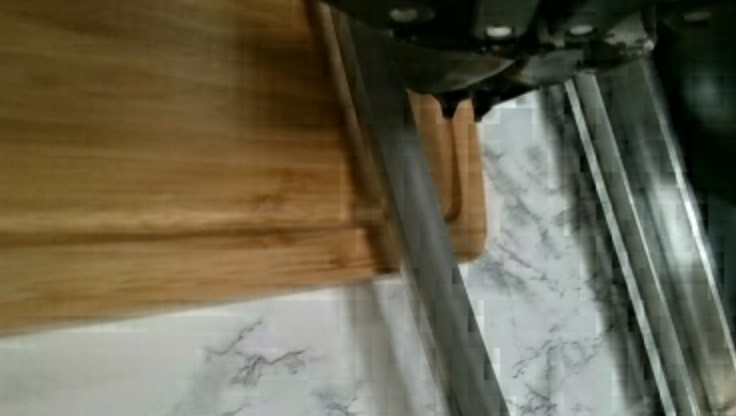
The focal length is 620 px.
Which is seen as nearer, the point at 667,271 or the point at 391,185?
the point at 391,185

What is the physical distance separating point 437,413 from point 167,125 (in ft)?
0.44

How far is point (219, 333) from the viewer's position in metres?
0.16

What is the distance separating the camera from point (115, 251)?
128 millimetres

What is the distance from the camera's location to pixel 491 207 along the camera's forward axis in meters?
0.28

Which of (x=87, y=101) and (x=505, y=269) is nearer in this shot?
(x=87, y=101)

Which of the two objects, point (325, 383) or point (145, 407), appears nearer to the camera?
point (145, 407)

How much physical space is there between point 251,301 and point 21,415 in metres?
0.06

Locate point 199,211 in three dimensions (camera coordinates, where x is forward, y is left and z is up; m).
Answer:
(0.144, 0.040, -0.001)

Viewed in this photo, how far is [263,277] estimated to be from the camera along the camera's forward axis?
15.2 centimetres

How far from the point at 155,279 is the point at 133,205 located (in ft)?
0.06

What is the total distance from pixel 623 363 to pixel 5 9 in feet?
1.02

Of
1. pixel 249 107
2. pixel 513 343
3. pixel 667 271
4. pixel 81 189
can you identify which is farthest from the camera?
pixel 667 271

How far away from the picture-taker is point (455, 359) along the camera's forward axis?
0.531 ft

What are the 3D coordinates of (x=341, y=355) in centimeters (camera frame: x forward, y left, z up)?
(18.8, 0.8, -4.5)

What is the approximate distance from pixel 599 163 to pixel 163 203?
0.791 ft

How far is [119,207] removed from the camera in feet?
0.43

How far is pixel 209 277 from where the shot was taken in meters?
0.14

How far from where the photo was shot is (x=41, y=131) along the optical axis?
12.3 cm

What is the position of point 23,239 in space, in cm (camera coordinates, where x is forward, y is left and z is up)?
(11.6, 6.5, -0.6)

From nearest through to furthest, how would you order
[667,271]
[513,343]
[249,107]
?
[249,107] < [513,343] < [667,271]

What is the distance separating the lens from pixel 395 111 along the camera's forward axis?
0.17 m

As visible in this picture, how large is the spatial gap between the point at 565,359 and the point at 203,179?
20.4 cm
